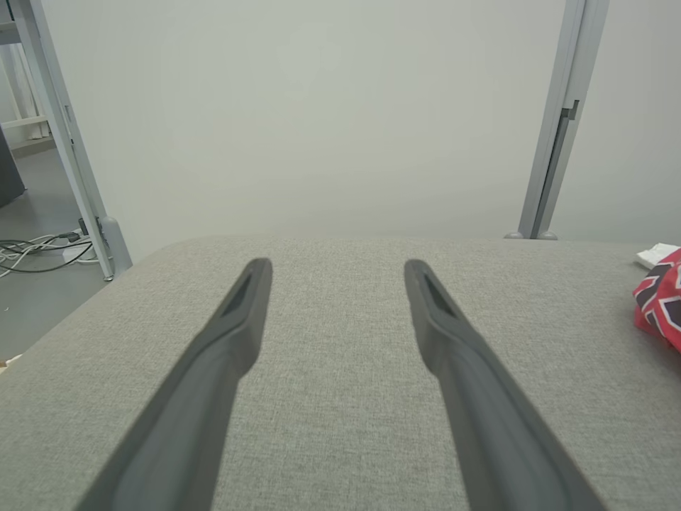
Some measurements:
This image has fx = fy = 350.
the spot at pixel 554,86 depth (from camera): 57.9 cm.
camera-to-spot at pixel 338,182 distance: 72.4 cm.
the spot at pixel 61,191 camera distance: 180.4 cm.
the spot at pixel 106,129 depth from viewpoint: 74.8 cm.
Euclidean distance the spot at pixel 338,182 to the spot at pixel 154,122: 40.8 cm.
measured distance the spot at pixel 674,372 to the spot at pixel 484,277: 15.9 cm.
